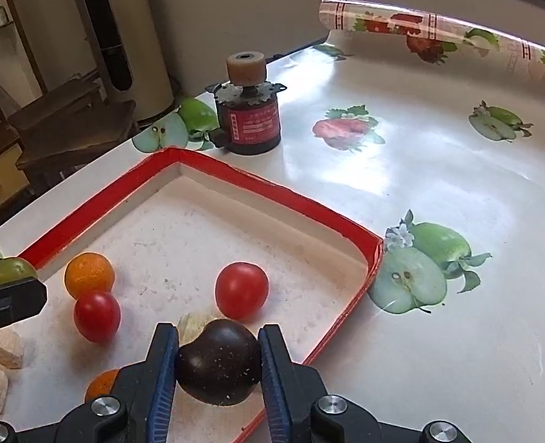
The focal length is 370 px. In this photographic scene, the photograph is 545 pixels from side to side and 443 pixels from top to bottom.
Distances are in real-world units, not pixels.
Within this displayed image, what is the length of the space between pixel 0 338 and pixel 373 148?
13.54 inches

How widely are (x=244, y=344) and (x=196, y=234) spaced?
0.566ft

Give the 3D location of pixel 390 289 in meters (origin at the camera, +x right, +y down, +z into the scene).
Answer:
(0.078, 0.043, 0.233)

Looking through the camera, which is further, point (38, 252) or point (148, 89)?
point (148, 89)

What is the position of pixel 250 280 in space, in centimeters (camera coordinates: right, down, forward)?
(-1.2, 3.4, 21.1)

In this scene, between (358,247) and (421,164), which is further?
(421,164)

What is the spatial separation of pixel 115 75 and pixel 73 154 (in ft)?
3.17

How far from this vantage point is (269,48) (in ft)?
5.17

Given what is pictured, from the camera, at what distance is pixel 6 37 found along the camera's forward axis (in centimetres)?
136.9

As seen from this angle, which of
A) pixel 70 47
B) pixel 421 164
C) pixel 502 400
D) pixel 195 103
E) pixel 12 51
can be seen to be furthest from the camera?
pixel 70 47

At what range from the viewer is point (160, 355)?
0.312 feet

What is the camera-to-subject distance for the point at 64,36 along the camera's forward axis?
1668 millimetres

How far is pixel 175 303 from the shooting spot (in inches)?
9.13

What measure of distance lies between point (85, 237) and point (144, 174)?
0.241ft

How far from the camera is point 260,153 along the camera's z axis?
0.35 m

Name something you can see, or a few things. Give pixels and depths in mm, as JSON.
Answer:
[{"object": "dark round fruit", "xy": [219, 362], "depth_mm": 106}, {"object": "tray", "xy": [352, 233], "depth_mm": 238}, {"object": "smaller tomato", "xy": [96, 316], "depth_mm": 198}]

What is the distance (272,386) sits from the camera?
0.292ft

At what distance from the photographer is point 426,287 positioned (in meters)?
0.23
